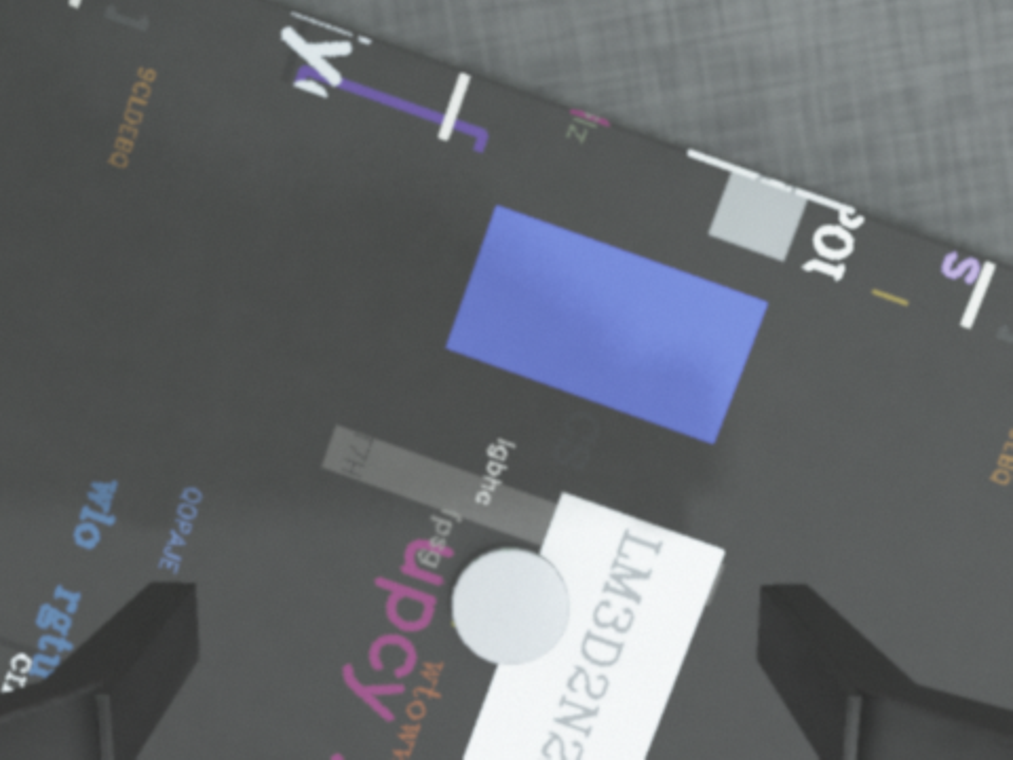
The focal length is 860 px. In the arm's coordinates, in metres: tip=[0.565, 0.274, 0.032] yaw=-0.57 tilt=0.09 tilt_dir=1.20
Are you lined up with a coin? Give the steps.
Coin: pixel (511, 606)
Going straight down, the gripper lands at: (480, 553)
Gap right in the picture ≈ 0.005 m
Gap up in the picture ≈ -0.008 m
Picture right, in the arm's axes = (cos(yaw), sin(yaw)) = (cos(-0.57), sin(-0.57)) = (0.842, -0.540)
Picture up, in the arm's axes = (-sin(yaw), cos(yaw)) = (0.540, 0.842)
Move = gap right · picture right + gap up · picture up = 0.005 · (0.842, -0.540) + (-0.008) · (0.540, 0.842) = (0.000, -0.009) m
Target = tip + move = (0.565, 0.274) + (0.000, -0.009) = (0.565, 0.265) m
Length of the move = √(0.000² + (-0.009)²) = 0.009 m
Lined up (within 0.02 m)? 0.009 < 0.02, so yes
